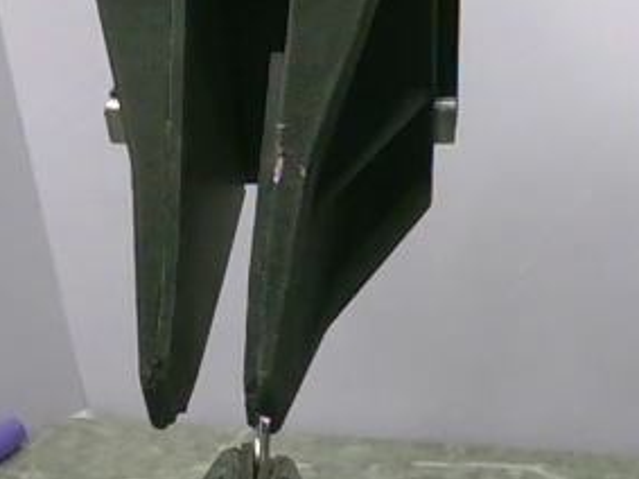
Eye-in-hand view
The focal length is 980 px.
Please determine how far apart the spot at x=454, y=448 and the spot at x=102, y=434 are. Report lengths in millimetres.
As the crow flies, the spot at x=454, y=448 to the spot at x=102, y=434 is 341 mm.
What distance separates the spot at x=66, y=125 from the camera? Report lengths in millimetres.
The estimated depth of the spot at x=66, y=125 from the camera is 924 mm.
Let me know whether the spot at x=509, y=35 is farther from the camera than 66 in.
No
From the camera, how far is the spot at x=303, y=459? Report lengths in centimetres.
The estimated depth of the spot at x=303, y=459 from the camera is 78.7 cm.
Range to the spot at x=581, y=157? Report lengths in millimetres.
The spot at x=581, y=157 is at a depth of 719 mm.
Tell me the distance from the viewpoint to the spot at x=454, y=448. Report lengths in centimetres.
The spot at x=454, y=448 lies at roughly 77.4 cm from the camera.
